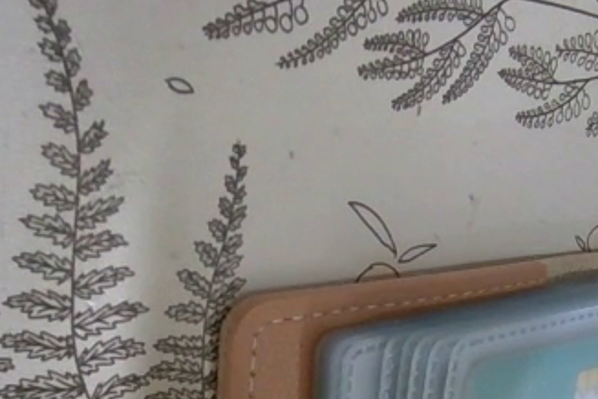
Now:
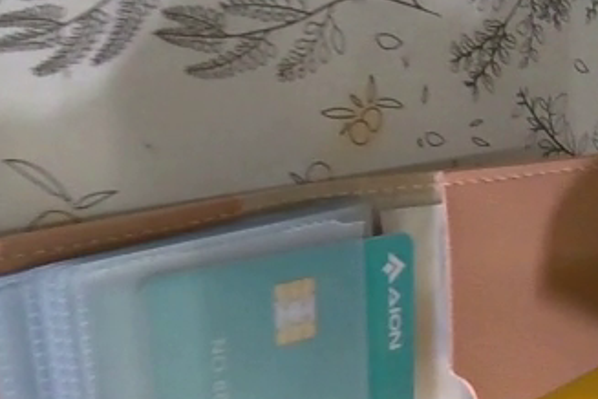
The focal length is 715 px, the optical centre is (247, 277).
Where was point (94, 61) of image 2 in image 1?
[444, 98]
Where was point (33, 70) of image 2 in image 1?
[392, 102]
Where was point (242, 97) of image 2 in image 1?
[554, 151]
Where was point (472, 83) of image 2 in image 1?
out of view
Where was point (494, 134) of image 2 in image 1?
out of view
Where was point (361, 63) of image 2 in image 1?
out of view
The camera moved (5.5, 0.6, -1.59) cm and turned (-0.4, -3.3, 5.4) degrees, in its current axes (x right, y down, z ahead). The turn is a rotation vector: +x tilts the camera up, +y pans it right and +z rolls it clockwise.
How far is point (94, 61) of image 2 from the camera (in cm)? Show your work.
Same point in image 1: (444, 98)
Lens distortion: small
With the camera's turn undone = (444, 98) rotated by (0.4, 3.3, -5.4) degrees = (471, 70)
Shift in x = 471 − 94 = 377 px
Pixels from centre = 471 − 247 = 224 px
Depth = (focal length × move right − pixels from centre × move ahead) ÷ shift = (715 × 5.5 − 224 × (-1.59)) ÷ 377 = (3932.5 − (-356.16)) ÷ 377 = 4288.66 ÷ 377 = 11.4 cm
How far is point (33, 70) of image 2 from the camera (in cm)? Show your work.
Same point in image 1: (392, 102)
Lens distortion: small
With the camera's turn undone = (392, 102) rotated by (0.4, 3.3, -5.4) degrees = (418, 79)
Shift in x = 418 − 33 = 385 px
Pixels from centre = 418 − 247 = 171 px
Depth = (focal length × move right − pixels from centre × move ahead) ÷ shift = (715 × 5.5 − 171 × (-1.59)) ÷ 385 = (3932.5 − (-271.89)) ÷ 385 = 4204.39 ÷ 385 = 10.9 cm
